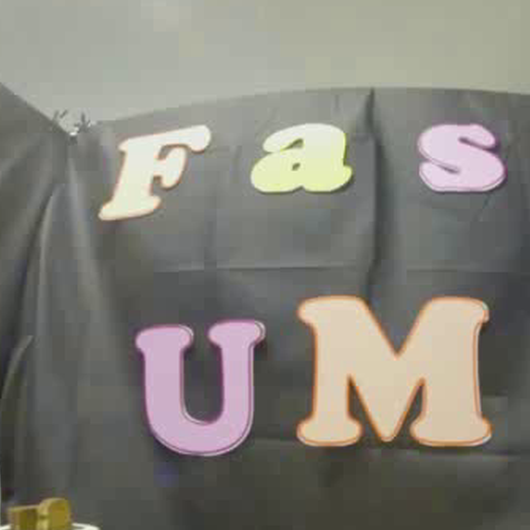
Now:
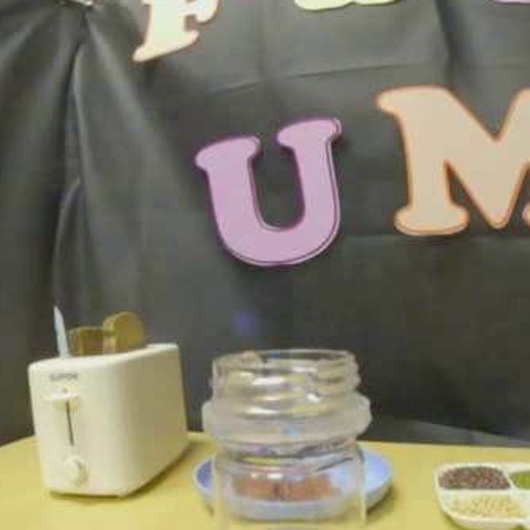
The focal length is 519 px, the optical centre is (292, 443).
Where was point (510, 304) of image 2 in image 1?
[388, 506]
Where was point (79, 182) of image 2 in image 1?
[30, 341]
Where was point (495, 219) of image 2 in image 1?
[385, 433]
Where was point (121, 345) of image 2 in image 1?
[52, 528]
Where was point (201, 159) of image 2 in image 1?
[141, 340]
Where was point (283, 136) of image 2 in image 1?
[214, 333]
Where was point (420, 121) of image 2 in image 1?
[332, 333]
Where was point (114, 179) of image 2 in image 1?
[64, 343]
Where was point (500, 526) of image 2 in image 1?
out of view
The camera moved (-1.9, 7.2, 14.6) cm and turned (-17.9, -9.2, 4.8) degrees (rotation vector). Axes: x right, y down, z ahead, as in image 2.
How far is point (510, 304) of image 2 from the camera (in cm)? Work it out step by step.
Same point in image 1: (388, 506)
Lens distortion: too large to triangulate
Depth: about 72.0 cm
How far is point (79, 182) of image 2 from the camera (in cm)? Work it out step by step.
Same point in image 1: (30, 341)
Lens distortion: too large to triangulate
Depth: about 99.5 cm
